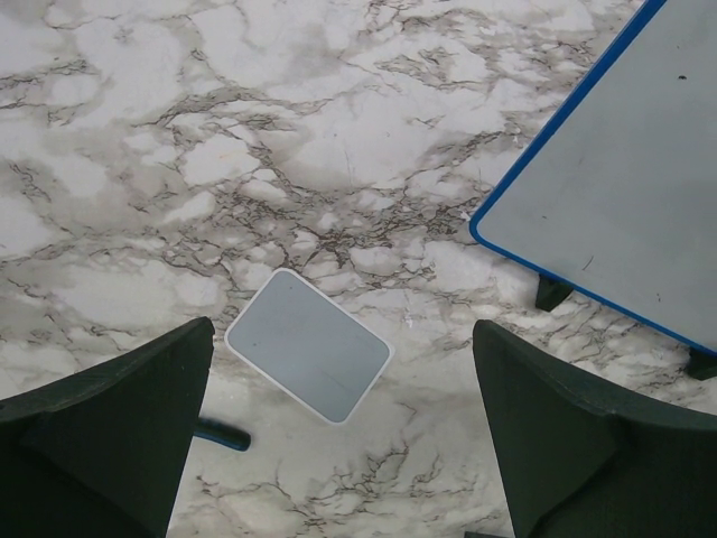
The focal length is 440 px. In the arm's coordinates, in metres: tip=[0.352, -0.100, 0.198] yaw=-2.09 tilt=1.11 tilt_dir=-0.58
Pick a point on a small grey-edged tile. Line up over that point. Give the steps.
Small grey-edged tile: pixel (308, 345)
Spot straight below the gripper: (325, 355)
Gap right in the picture ≈ -0.012 m
Gap up in the picture ≈ 0.007 m
Picture right, in the arm's axes = (cos(yaw), sin(yaw)) = (cos(-2.09), sin(-2.09)) = (-0.496, -0.868)
Picture up, in the arm's axes = (-sin(yaw), cos(yaw)) = (0.868, -0.496)
Move = gap right * picture right + gap up * picture up = -0.012 * (-0.496, -0.868) + 0.007 * (0.868, -0.496) = (0.012, 0.007) m
Target = tip + move = (0.352, -0.100) + (0.012, 0.007) = (0.364, -0.093) m
Distance to move = sqrt(0.012^2 + 0.007^2) = 0.014 m
Lined up before the move (within 0.02 m)? 0.014 < 0.02, so yes
